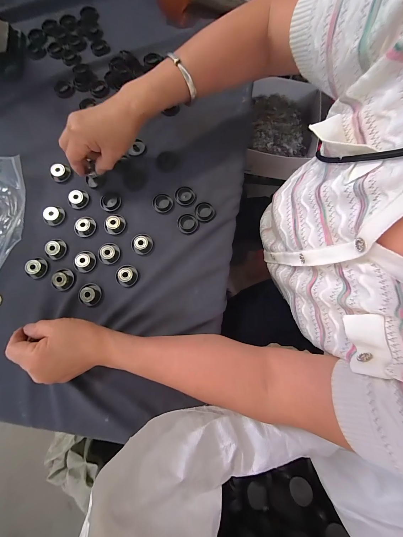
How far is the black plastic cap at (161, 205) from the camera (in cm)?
35.5
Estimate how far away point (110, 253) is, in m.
0.33
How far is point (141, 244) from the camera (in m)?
0.33
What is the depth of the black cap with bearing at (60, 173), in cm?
36.0
